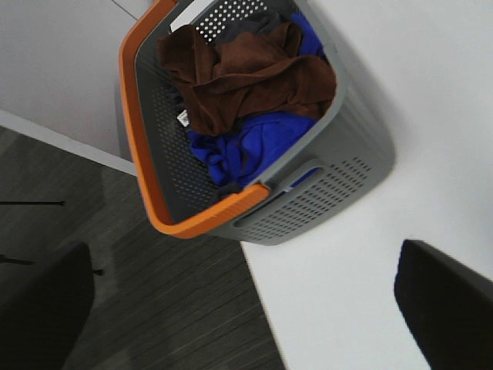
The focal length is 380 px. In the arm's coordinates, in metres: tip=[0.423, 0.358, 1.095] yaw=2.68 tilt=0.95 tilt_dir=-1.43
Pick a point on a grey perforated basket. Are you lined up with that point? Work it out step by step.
Grey perforated basket: pixel (331, 193)
Going straight down, the gripper lands at: (457, 304)
Error right in the picture ≈ -0.098 m
Error up in the picture ≈ 0.118 m
Picture right, in the arm's axes = (cos(yaw), sin(yaw)) = (cos(2.68), sin(2.68)) = (-0.895, 0.445)
Picture up, in the arm's axes = (-sin(yaw), cos(yaw)) = (-0.445, -0.895)
Move = error right × picture right + error up × picture up = -0.098 × (-0.895, 0.445) + 0.118 × (-0.445, -0.895) = (0.035, -0.149) m
Goal = tip + move = (0.423, 0.358) + (0.035, -0.149) = (0.458, 0.209) m
Distance to move = √(0.035² + (-0.149)²) = 0.153 m
Lined up (within 0.02 m)? 0.153 ≥ 0.02, so no
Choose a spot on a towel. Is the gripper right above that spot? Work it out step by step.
Towel: pixel (253, 73)
Going straight down, the gripper lands at: (457, 304)
Error right in the picture ≈ -0.168 m
Error up in the picture ≈ 0.279 m
Picture right, in the arm's axes = (cos(yaw), sin(yaw)) = (cos(2.68), sin(2.68)) = (-0.895, 0.445)
Picture up, in the arm's axes = (-sin(yaw), cos(yaw)) = (-0.445, -0.895)
Move = error right × picture right + error up × picture up = -0.168 × (-0.895, 0.445) + 0.279 × (-0.445, -0.895) = (0.026, -0.324) m
Goal = tip + move = (0.423, 0.358) + (0.026, -0.324) = (0.449, 0.034) m
Distance to move = √(0.026² + (-0.324)²) = 0.325 m
Lined up (within 0.02 m)? 0.325 ≥ 0.02, so no
